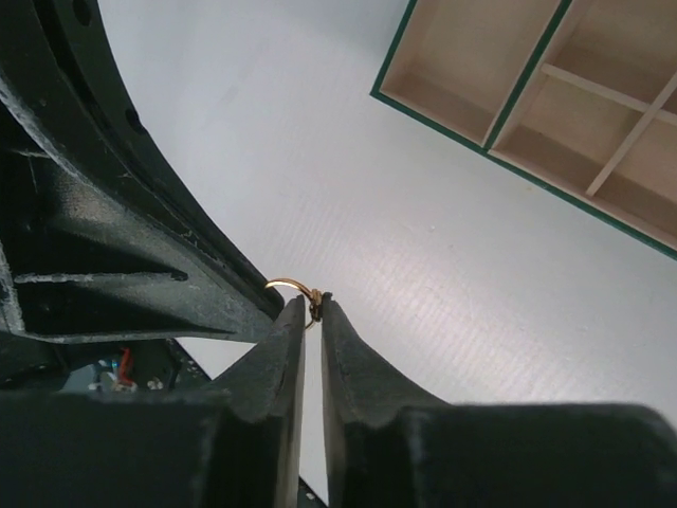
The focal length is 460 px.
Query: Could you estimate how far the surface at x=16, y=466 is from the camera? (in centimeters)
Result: It's roughly 2.9 cm from the lens.
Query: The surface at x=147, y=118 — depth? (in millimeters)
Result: Around 383 mm.
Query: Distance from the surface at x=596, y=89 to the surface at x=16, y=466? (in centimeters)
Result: Around 21.8 cm, point to point.
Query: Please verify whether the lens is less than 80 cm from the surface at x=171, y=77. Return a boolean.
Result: True
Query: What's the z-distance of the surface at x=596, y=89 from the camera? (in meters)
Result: It's roughly 0.188 m from the lens.
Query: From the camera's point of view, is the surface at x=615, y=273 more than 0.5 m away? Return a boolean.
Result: False
